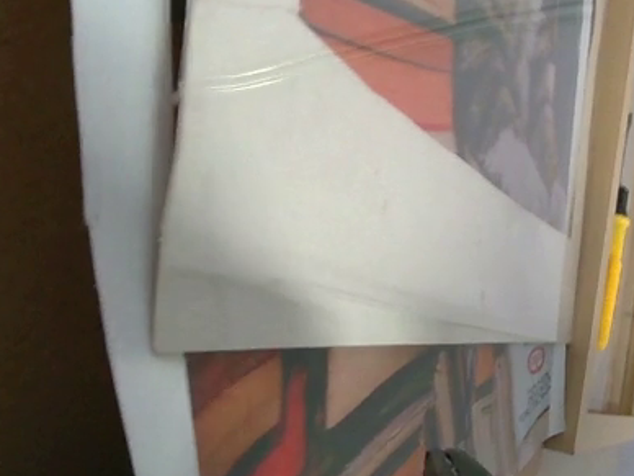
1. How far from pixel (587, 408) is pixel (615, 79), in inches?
~7 inches
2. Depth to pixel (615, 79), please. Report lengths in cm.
Pixel (615, 79) sits about 35 centimeters away.
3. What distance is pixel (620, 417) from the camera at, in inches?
19 inches.
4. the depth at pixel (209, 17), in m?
0.08 meters, roughly.
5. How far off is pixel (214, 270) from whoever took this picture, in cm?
8 centimeters or so.
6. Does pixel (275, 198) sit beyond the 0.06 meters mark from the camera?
yes
